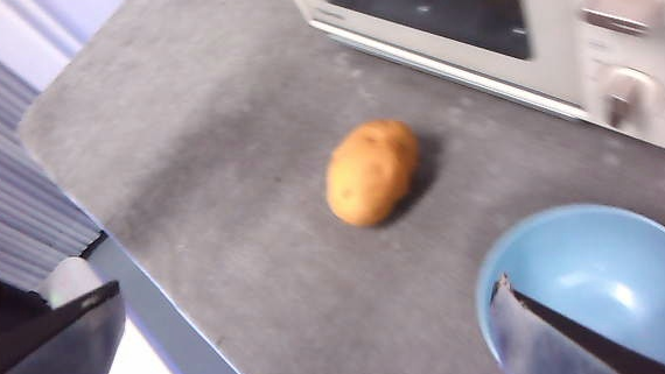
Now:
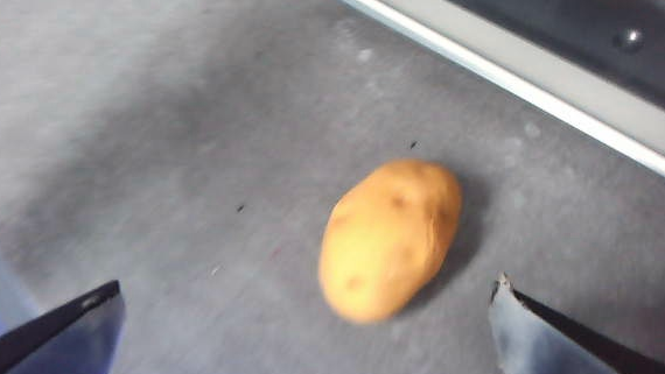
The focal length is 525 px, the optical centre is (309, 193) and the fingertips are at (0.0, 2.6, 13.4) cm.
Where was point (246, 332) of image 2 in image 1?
[284, 254]
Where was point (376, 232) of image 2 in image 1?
[357, 159]
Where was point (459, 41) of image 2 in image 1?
[415, 51]
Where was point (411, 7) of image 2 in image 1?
[382, 35]
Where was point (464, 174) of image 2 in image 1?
[424, 134]
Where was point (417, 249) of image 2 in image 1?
[384, 166]
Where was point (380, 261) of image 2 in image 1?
[362, 176]
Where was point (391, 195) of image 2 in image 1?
[366, 136]
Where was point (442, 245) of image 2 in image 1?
[403, 165]
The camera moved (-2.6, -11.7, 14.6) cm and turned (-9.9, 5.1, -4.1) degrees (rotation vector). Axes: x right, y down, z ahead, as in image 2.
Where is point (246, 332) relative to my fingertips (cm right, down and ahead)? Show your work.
Same point in image 1: (284, 254)
Lens distortion: small
With the camera's turn undone = (284, 254) rotated by (9.9, -5.1, 4.1) degrees = (236, 159)
Disparity in y = 159 - 332 = -173 px
Pixels from centre = 159 - 193 = -34 px
Depth = (focal length * move down - pixels from centre * move ahead) / disparity = (525 * (-11.7) - (-34) * 14.6) / (-173) = (-6142.5 - (-496.4)) / (-173) = -5646.1 / (-173) = 32.6 cm
Right of the camera = (x - centre x) * depth / focal length = (246 - 309) * 32.6 / 525 = -3.9 cm
Down from the camera = (y - centre y) * depth / focal length = (332 - 193) * 32.6 / 525 = 8.6 cm
Offset = (right, down, depth) - fingertips = (-3.9, 8.6, 32.6) - (0.0, 2.6, 13.4) = (-3.9, 6.0, 19.2) cm
Would the fingertips close on that exact spot? no
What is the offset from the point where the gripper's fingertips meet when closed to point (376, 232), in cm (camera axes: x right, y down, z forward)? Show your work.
Same point in image 1: (357, 159)
Lens distortion: small
With the camera's turn undone = (357, 159) rotated by (9.9, -5.1, 4.1) degrees = (316, 68)
Disparity in y = 68 - 232 = -164 px
Pixels from centre = 68 - 193 = -125 px
Depth = (focal length * move down - pixels from centre * move ahead) / disparity = (525 * (-11.7) - (-125) * 14.6) / (-164) = (-6142.5 - (-1825)) / (-164) = -4317.5 / (-164) = 26.3 cm
Right of the camera = (x - centre x) * depth / focal length = (376 - 309) * 26.3 / 525 = 3.4 cm
Down from the camera = (y - centre y) * depth / focal length = (232 - 193) * 26.3 / 525 = 2.0 cm
Offset = (right, down, depth) - fingertips = (3.4, 2.0, 26.3) - (0.0, 2.6, 13.4) = (3.4, -0.6, 12.9) cm
Would the fingertips close on that exact spot? no
